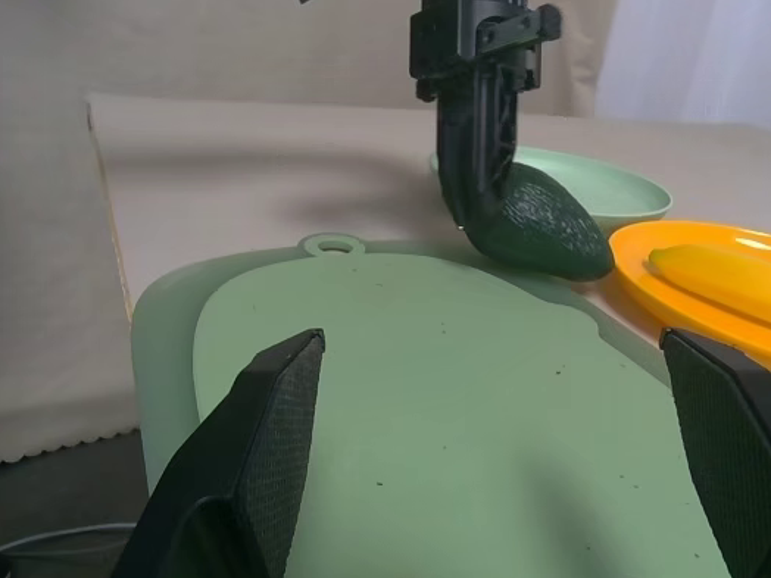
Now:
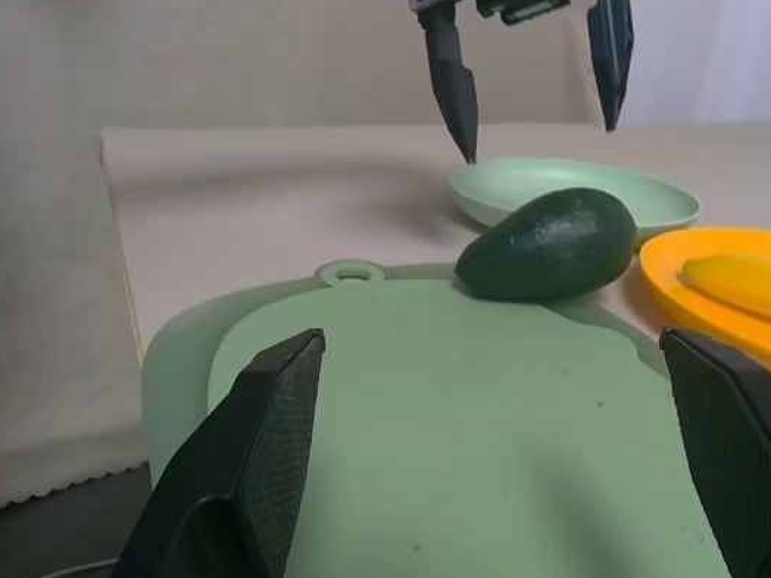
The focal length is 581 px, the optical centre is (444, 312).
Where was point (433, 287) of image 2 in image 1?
[414, 263]
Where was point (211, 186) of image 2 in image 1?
[198, 156]
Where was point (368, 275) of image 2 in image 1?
[350, 248]
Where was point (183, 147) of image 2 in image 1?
[171, 118]
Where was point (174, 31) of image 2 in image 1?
[164, 0]
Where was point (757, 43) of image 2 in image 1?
[743, 46]
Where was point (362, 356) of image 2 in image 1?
[341, 323]
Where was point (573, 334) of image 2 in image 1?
[541, 313]
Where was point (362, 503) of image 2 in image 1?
[335, 453]
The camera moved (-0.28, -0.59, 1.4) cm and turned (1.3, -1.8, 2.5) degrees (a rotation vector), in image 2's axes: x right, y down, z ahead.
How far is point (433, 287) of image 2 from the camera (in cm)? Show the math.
Same point in image 1: (414, 263)
Lens distortion: small
With the camera's turn undone = (414, 263) rotated by (-1.3, 1.8, -2.5) degrees = (430, 277)
Parallax in y = 277 - 287 = -10 px
Pixels from centre = 277 - 312 = -35 px
Depth = (focal length · move down - pixels from centre · move ahead) / parallax = (581 · (-0.59) - (-35) · 1.4) / (-10) = (-342.79 - (-49)) / (-10) = -293.79 / (-10) = 29.4 cm
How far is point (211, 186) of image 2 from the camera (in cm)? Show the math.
Same point in image 1: (198, 156)
Lens distortion: small
With the camera's turn undone = (198, 156) rotated by (-1.3, 1.8, -2.5) degrees = (214, 182)
Parallax in y = 182 - 186 = -4 px, too small to triangulate
Depth by eye ≈ 42.4 cm
